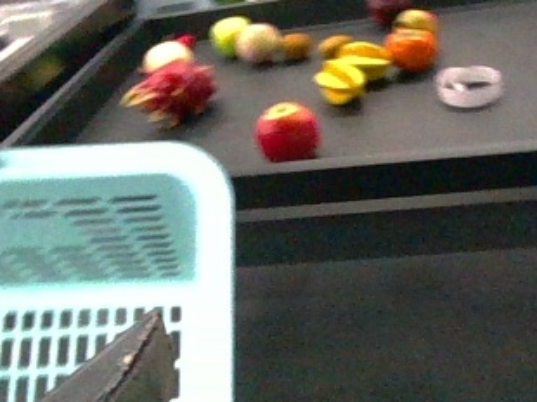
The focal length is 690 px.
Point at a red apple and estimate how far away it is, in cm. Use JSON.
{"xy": [286, 130], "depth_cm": 102.1}
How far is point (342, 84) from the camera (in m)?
1.170
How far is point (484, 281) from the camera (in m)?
0.756
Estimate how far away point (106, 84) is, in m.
1.392
